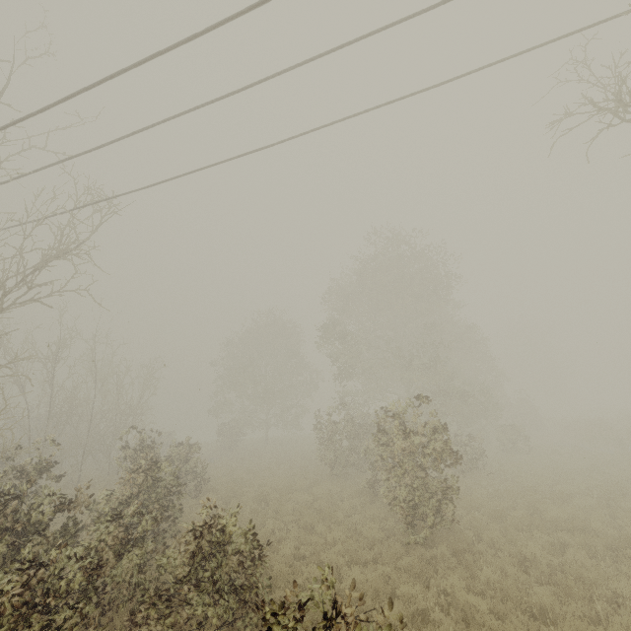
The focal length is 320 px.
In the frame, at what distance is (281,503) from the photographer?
45.0 feet

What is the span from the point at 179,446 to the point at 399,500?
11790 millimetres

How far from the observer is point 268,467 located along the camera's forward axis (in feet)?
67.9

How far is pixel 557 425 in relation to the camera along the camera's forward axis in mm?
29516

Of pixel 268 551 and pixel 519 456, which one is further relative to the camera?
pixel 519 456

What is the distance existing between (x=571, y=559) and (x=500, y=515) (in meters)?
3.32

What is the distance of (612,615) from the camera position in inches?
243

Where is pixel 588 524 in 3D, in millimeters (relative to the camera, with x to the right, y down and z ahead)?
(8431, 6449, 9758)

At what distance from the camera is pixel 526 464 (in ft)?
57.5

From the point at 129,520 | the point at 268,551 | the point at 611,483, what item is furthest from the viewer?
the point at 611,483

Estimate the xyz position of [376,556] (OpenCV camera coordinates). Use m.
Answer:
(1.70, 6.76, 8.84)

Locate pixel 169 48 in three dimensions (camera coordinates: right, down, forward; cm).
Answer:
(-266, -484, 573)

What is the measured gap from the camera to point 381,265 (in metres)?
24.1

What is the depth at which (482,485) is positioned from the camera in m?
14.7

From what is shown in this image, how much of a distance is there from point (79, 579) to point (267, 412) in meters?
32.2

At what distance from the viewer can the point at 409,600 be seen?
6672mm

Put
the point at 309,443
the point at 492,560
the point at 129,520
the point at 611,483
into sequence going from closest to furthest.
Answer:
the point at 129,520, the point at 492,560, the point at 611,483, the point at 309,443

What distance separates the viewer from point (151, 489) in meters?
10.5

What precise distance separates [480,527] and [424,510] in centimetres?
270

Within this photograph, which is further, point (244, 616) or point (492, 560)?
point (492, 560)

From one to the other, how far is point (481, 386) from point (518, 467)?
7.86 metres
